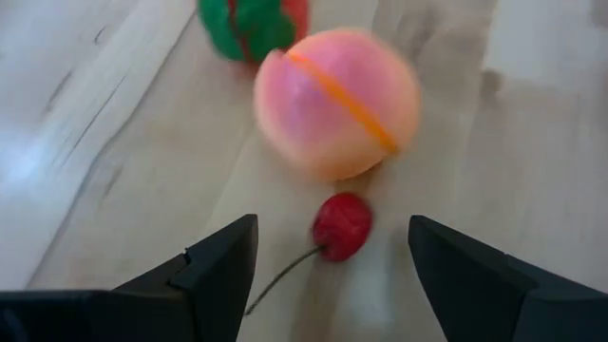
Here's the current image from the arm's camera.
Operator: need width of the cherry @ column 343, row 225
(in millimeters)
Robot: 19 mm
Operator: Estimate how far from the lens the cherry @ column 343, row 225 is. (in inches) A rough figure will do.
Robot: 4 in
